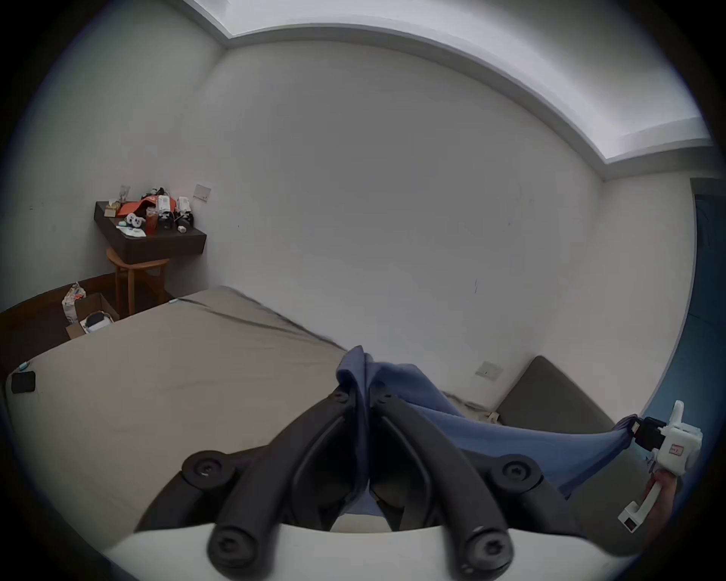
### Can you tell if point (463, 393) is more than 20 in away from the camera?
Yep.

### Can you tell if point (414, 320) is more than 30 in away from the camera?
Yep.

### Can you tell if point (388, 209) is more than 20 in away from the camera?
Yep.

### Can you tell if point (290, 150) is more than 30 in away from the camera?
Yep.

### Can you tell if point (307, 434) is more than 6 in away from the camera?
Nope.

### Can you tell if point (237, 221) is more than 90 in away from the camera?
Nope.

